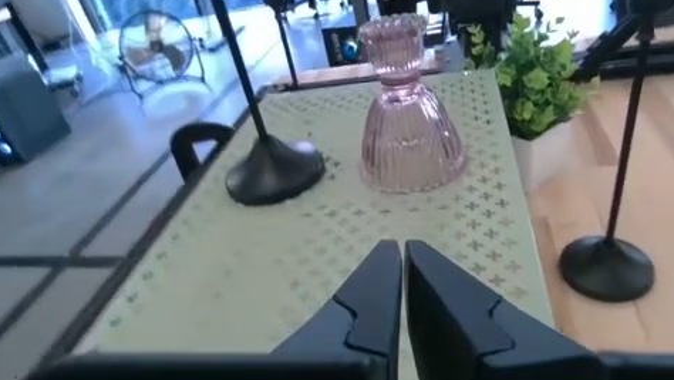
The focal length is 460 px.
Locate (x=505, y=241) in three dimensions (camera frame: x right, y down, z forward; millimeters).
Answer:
(84, 25, 224)

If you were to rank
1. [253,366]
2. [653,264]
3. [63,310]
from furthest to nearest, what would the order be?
1. [63,310]
2. [653,264]
3. [253,366]

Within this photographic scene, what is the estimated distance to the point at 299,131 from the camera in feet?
1.265

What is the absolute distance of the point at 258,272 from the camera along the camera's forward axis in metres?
0.246

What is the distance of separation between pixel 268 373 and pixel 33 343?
2.073 m

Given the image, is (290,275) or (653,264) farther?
(653,264)

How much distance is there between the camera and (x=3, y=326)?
1.828 metres

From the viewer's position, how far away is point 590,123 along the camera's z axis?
55.8 centimetres

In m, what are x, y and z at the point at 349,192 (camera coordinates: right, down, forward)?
(0.008, 0.002, 0.291)

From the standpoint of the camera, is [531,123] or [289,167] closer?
[289,167]

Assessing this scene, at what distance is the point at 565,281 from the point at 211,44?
444.4cm

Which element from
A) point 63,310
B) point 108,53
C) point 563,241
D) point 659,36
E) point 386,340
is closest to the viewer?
point 386,340

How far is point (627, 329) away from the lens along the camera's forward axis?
0.322 metres

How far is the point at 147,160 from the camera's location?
9.318 feet

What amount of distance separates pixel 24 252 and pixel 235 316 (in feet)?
8.193

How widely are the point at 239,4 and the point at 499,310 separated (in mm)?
5100

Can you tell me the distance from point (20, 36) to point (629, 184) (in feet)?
14.296

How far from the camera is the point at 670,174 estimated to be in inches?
17.62

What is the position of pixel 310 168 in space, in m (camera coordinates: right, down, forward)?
(-0.017, -0.014, 0.309)

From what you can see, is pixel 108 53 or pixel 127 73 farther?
pixel 108 53

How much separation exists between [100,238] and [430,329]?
2.430 m

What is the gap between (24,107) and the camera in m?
3.201

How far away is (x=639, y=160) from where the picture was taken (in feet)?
1.561
